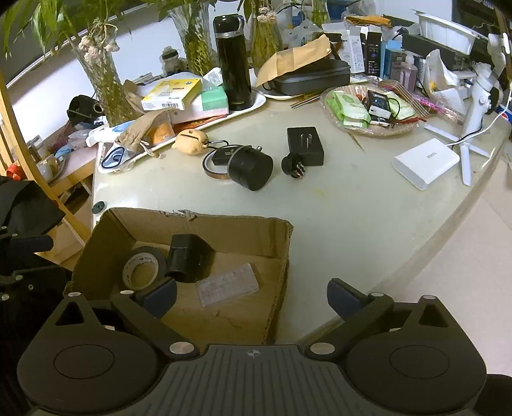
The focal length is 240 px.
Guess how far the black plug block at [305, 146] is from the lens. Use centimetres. The camera is 37.3 centimetres from the black plug block at [305, 146].
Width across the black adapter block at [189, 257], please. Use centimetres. I'd estimate 5.5 centimetres.
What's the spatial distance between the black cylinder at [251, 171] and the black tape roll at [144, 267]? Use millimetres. Around 196 millimetres.
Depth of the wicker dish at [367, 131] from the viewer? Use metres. 0.411 metres, roughly.
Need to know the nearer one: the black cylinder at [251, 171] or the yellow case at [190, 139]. Going with the black cylinder.
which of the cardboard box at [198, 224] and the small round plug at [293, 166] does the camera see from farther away The small round plug is further away.
